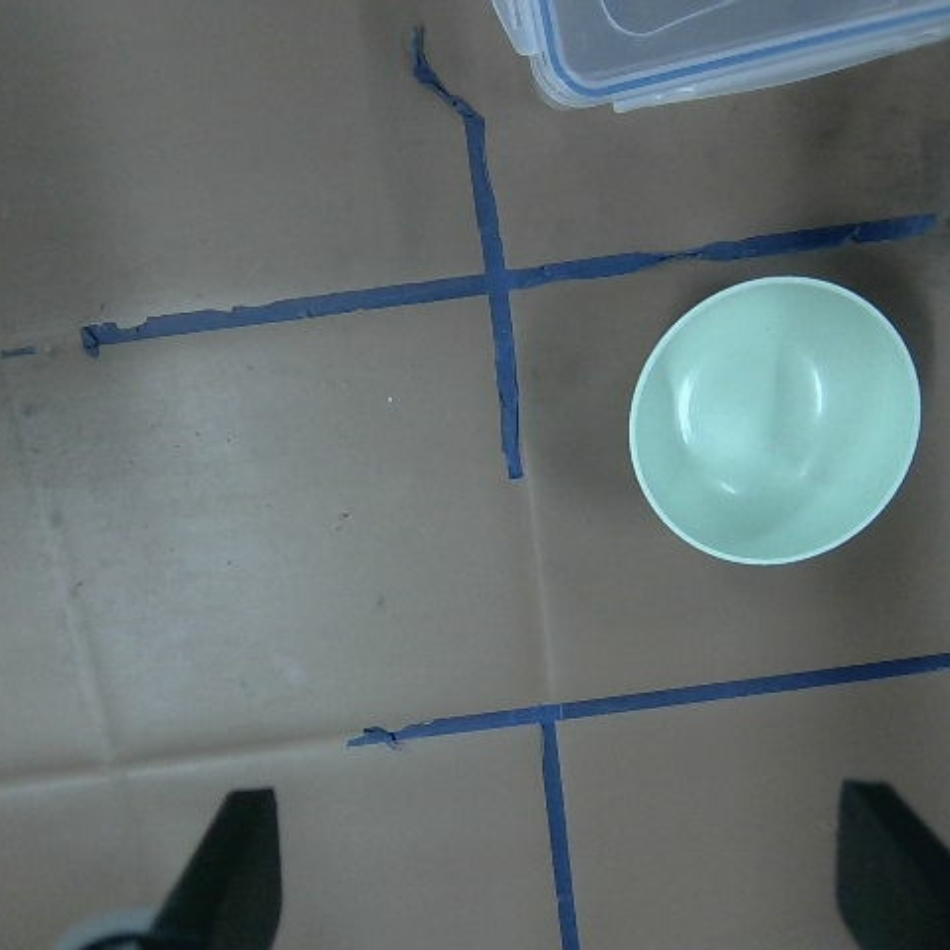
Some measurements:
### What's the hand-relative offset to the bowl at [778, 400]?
13.7 centimeters right / 6.7 centimeters up / 31.6 centimeters forward

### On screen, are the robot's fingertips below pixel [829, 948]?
no

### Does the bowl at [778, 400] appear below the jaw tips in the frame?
no

